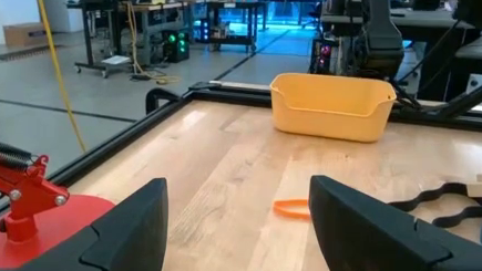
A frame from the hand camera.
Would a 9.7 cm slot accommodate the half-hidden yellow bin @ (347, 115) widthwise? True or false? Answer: False
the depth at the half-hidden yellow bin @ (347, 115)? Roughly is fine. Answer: Estimated at 57 cm.
